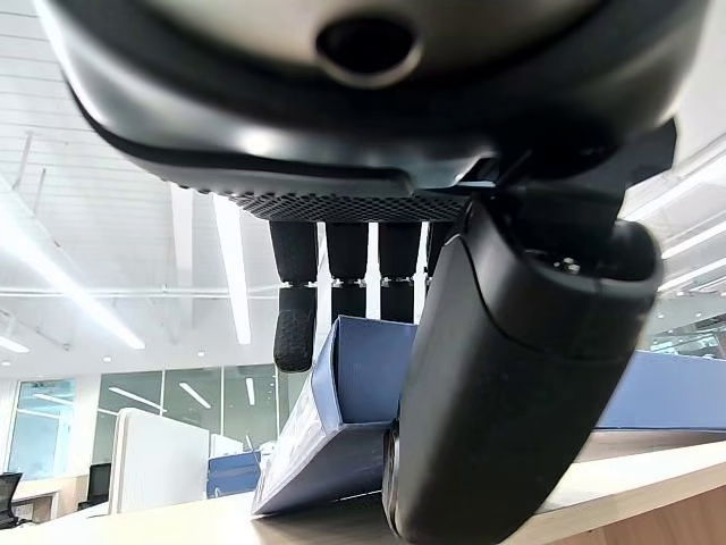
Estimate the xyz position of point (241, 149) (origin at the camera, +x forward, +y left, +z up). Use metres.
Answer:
(0.054, 0.022, 0.021)

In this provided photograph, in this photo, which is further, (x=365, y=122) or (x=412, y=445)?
(x=412, y=445)

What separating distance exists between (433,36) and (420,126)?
10mm

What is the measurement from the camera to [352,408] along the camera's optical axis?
0.290 feet

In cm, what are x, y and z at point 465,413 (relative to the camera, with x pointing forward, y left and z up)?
(6.0, -1.5, -2.2)

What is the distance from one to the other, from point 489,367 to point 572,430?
0.019 meters

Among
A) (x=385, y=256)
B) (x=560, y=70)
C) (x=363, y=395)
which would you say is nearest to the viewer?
(x=560, y=70)

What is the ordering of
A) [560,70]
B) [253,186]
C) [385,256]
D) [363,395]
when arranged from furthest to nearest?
1. [385,256]
2. [363,395]
3. [253,186]
4. [560,70]

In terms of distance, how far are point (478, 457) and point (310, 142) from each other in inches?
2.38

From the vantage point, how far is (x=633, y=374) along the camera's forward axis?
0.500 ft

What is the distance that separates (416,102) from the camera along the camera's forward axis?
45mm

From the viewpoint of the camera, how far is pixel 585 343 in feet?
0.166

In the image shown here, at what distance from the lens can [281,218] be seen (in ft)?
0.340

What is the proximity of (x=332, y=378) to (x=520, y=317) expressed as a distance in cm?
5.5

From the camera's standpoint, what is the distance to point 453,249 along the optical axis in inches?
2.38

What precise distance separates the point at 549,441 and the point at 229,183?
2.80 inches

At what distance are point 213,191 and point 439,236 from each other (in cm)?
6.8

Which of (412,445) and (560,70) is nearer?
(560,70)

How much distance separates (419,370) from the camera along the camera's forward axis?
2.69 inches

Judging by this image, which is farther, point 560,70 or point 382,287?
point 382,287

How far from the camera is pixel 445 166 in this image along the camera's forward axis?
5.4 cm

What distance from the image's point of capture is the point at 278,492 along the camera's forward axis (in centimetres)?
15.2

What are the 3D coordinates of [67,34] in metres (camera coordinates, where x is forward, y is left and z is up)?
(0.040, 0.038, 0.030)
